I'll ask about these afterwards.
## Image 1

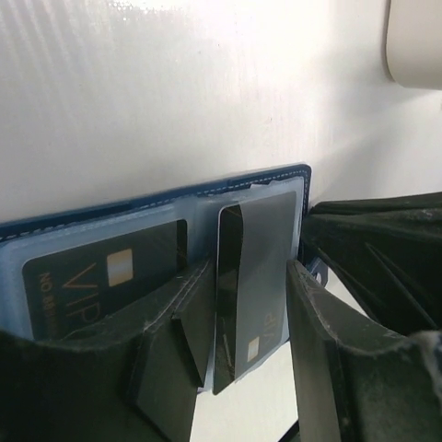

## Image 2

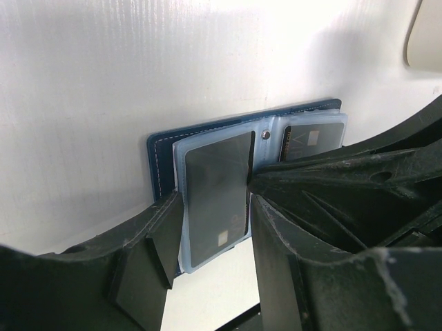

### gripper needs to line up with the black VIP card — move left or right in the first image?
left

